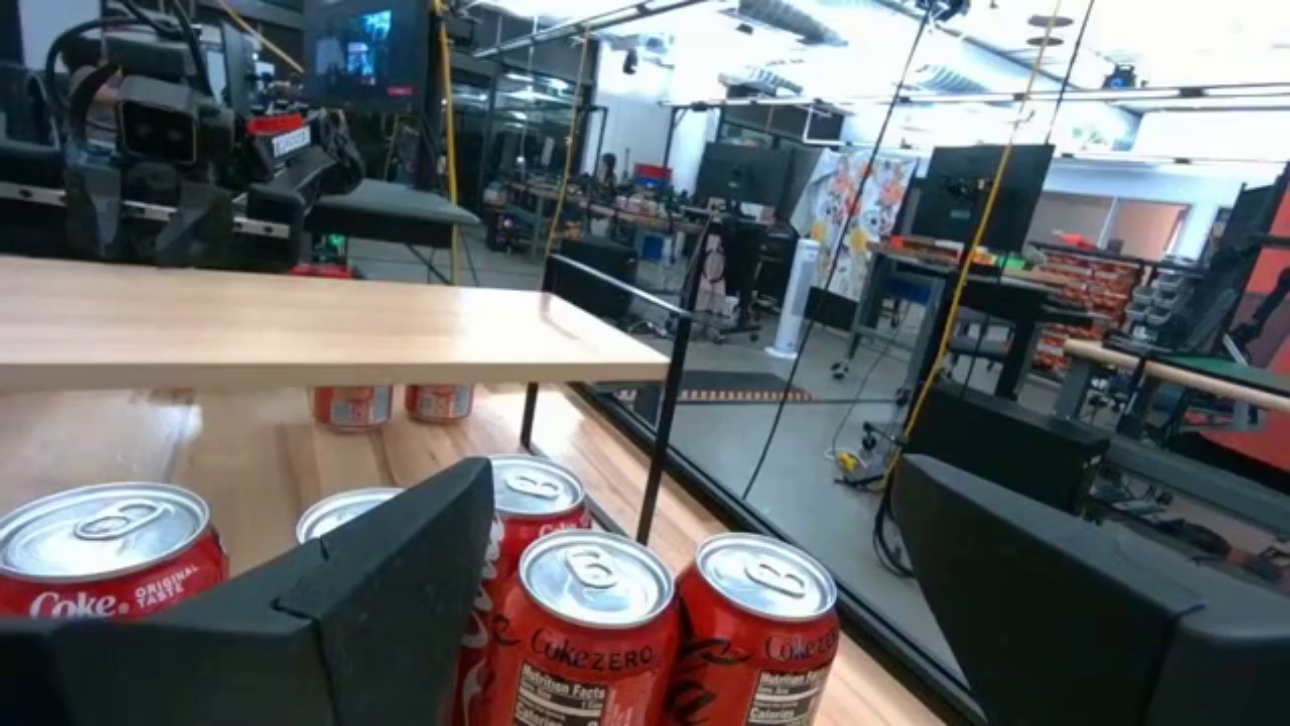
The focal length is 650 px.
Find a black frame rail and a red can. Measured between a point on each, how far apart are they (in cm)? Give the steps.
Black frame rail: pixel (674, 376), depth ≈ 43.5 cm
Red can: pixel (589, 624), depth ≈ 21.3 cm
Gap in the image plane ≈ 8.8 cm
Depth gap = 43.5 − 21.3 = 22.2 cm
Straight-line distance = √(gap in the image plane² + depth gap²) = √(8.8² + 22.2²) = 23.9 cm
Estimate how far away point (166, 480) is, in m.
0.433
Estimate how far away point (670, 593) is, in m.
0.233
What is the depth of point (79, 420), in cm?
48.2
